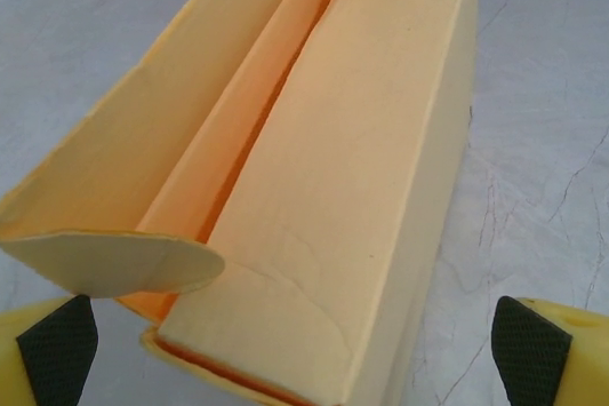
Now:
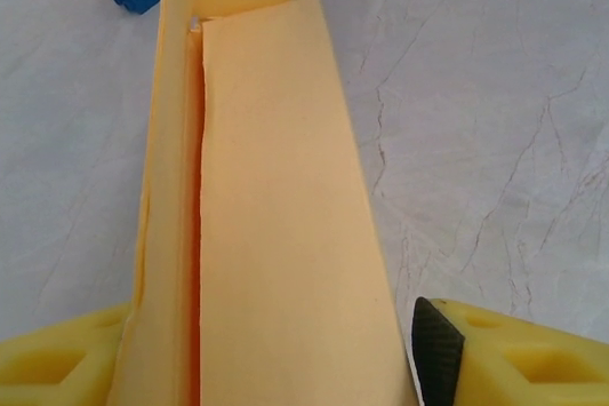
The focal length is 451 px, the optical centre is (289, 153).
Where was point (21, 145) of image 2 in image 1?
[107, 73]
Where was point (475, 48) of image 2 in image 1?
[568, 18]
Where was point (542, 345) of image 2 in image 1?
on the gripper
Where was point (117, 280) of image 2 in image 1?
hidden
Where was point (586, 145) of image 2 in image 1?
out of view
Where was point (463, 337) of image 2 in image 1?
on the gripper
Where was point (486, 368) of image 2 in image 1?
on the gripper
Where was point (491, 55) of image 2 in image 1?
[585, 25]
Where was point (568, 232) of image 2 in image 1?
out of view
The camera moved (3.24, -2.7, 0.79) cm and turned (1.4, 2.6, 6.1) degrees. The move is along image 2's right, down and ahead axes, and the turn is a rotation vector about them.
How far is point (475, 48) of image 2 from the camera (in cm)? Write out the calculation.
In image 1: (568, 18)
Lens distortion: small
Without the rotation = (568, 18) rotated by (-1.4, -2.6, -6.1) degrees = (524, 6)
Shift in x = 524 - 475 = 49 px
Pixels from centre = 524 - 289 = 235 px
Depth = (focal length · move right - pixels from centre · move ahead) / shift = (451 · 3.24 - 235 · 0.79) / 49 = (1461.24 - 185.65) / 49 = 1275.59 / 49 = 26.0 cm
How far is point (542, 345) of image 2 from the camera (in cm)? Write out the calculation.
In image 1: it moves with the camera, so can't triangulate
Estimated depth ≈ 6.9 cm
